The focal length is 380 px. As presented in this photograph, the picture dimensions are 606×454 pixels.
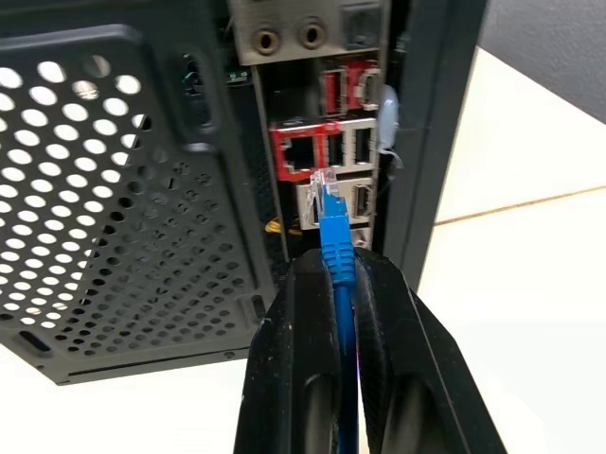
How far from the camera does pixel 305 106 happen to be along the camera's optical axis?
118 mm

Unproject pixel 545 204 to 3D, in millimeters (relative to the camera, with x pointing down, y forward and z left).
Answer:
(-16, 263, -176)

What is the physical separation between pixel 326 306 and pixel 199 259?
0.089m

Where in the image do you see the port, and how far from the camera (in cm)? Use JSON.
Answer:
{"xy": [295, 156], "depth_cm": 12.7}

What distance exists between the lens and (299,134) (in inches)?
4.71

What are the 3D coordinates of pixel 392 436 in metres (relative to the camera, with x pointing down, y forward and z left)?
(0.035, 0.063, -0.016)

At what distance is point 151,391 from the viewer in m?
0.195

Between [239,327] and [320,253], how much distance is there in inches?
4.42

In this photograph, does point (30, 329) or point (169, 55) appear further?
point (30, 329)

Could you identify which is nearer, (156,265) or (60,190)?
(60,190)

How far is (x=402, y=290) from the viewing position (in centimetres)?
7.2

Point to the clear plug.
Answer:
(325,184)

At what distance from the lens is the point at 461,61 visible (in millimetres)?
108

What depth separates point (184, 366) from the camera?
7.94 inches

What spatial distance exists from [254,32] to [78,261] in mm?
103

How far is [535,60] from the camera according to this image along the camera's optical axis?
0.528 m

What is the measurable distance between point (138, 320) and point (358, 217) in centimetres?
10.8

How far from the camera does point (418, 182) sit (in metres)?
0.138
